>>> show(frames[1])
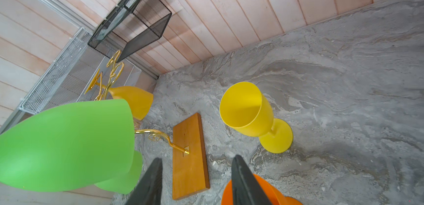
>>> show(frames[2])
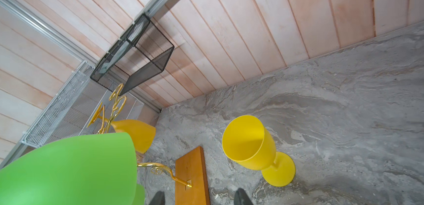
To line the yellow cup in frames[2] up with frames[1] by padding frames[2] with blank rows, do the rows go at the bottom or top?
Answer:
bottom
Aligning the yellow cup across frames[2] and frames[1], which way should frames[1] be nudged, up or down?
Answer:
down
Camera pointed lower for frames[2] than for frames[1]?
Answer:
no
